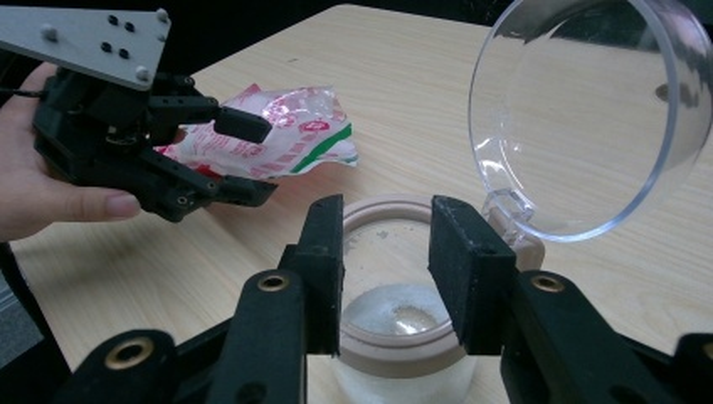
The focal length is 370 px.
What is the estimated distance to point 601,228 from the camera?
110 mm

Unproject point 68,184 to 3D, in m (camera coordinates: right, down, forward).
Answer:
(-0.167, -0.010, 0.210)

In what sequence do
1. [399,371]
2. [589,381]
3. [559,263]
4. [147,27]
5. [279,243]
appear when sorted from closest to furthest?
[589,381] → [399,371] → [147,27] → [559,263] → [279,243]

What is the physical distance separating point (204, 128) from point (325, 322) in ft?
0.953

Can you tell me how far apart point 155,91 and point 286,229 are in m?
0.136

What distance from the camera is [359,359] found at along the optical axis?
5.31 inches

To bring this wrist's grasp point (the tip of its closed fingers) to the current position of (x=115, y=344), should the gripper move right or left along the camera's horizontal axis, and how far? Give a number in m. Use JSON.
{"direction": "left", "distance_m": 0.046}

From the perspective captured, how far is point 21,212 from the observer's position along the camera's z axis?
0.686 ft

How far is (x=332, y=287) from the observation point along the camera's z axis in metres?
0.074

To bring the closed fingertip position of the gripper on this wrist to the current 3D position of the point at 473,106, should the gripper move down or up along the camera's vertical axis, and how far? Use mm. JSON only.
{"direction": "up", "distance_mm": 45}

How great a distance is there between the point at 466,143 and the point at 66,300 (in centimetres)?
35.4

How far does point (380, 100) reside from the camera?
0.417 metres

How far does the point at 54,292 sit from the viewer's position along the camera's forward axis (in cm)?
27.9

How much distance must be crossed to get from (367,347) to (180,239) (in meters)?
0.226

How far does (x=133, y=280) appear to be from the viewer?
27.8 centimetres

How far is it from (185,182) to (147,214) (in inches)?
5.47

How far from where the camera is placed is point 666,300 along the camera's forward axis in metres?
0.217

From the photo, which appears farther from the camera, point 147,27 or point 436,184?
point 436,184

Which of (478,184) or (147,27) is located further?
(478,184)

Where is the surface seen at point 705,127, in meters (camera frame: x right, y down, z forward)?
(0.084, -0.018, 0.088)

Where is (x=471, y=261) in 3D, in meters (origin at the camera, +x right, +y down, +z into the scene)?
(0.023, 0.012, 0.074)

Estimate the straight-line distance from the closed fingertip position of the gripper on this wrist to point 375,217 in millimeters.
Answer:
61

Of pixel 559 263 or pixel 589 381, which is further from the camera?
pixel 559 263

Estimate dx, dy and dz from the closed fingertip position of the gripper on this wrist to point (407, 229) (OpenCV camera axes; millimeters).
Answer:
(16, 7, 63)

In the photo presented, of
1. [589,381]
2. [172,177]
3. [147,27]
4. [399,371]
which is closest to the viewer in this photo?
[589,381]

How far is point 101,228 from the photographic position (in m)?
0.324

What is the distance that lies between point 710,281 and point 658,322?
0.049 meters
